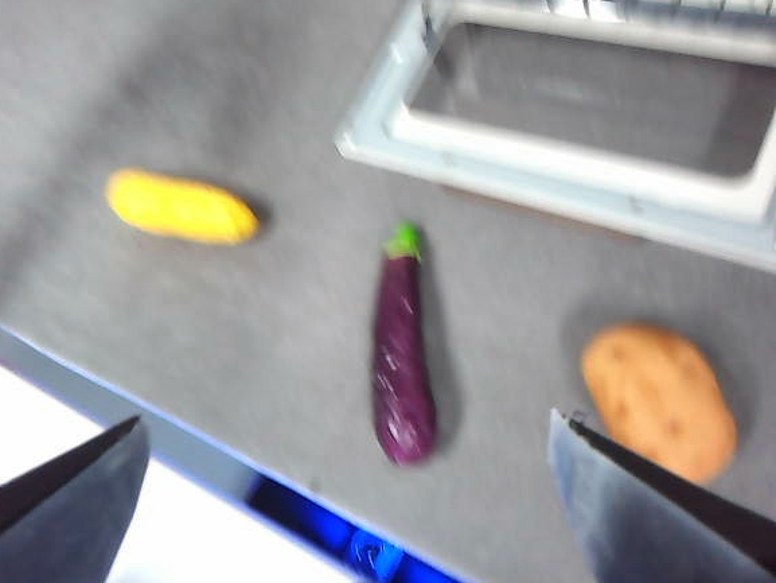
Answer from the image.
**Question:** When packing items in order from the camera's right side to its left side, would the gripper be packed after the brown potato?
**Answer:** yes

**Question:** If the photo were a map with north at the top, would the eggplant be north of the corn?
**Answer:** no

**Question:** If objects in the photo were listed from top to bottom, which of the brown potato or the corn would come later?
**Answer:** the brown potato

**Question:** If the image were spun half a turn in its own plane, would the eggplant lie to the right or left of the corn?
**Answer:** left

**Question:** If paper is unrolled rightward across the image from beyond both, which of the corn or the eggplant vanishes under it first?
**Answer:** the corn

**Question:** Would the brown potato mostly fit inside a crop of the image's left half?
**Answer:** no

